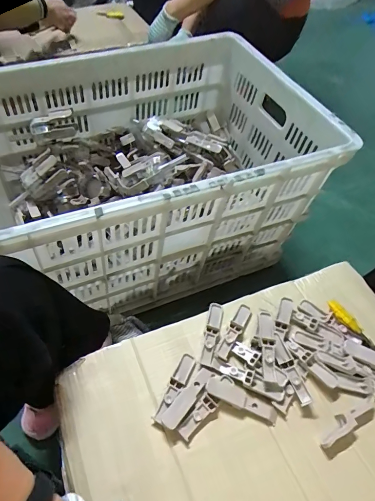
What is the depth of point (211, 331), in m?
0.48
